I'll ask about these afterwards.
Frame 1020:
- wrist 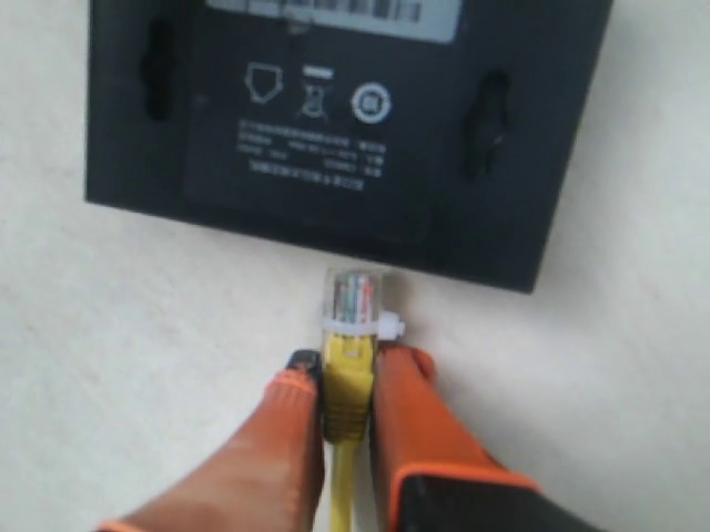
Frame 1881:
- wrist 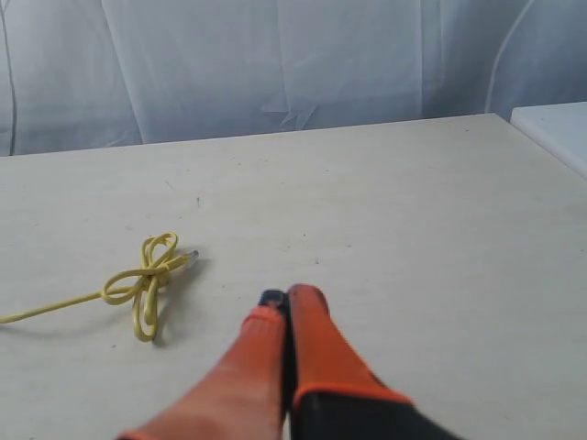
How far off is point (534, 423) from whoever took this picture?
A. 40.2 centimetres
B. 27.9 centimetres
B
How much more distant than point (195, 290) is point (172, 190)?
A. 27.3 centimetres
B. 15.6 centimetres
B
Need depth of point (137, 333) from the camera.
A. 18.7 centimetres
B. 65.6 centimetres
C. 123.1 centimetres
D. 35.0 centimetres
D
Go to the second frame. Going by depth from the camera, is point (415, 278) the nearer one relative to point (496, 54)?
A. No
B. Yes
B
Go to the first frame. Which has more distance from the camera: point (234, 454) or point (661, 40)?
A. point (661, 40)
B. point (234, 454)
A
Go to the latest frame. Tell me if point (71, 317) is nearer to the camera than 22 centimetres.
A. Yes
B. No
B
